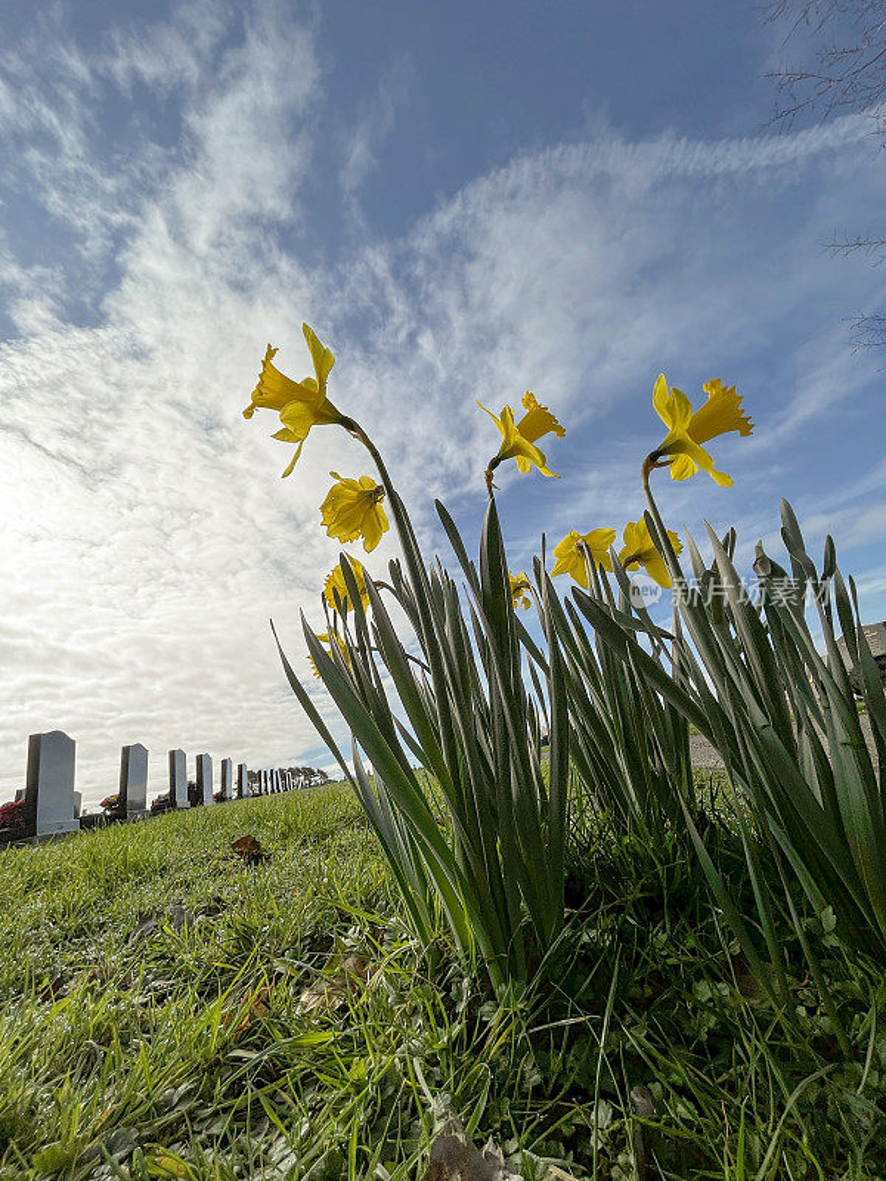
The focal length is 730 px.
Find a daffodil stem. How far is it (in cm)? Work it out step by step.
Position in the image: (657, 518)
Opposite edges: (647, 455), (677, 594)
Span in pixels = sqrt((677 - 647)^2 + (594 - 455)^2) = 142 px
True span: about 9.0 cm
Distance from the camera = focal length * true span / span in pixels = 730 * 9.0 / 142 = 46.3 cm
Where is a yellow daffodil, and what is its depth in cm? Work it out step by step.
Position in the image: (296, 396)
Opposite edges: (284, 474), (309, 325)
Span in pixels = sqrt((309 - 284)^2 + (474 - 325)^2) = 151 px
True span: about 8.7 cm
Distance from the camera = focal length * true span / span in pixels = 730 * 8.7 / 151 = 42.1 cm
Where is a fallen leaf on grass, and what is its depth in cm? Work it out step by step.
Position in the image: (334, 985)
Opposite edges: (301, 1010), (366, 963)
Span in pixels = sqrt((366 - 301)^2 + (1010 - 963)^2) = 80 px
True span: about 5.0 cm
Distance from the camera = focal length * true span / span in pixels = 730 * 5.0 / 80 = 45.6 cm
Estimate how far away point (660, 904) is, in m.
0.446
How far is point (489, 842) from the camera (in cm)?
38.9
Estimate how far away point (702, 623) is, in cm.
40.8
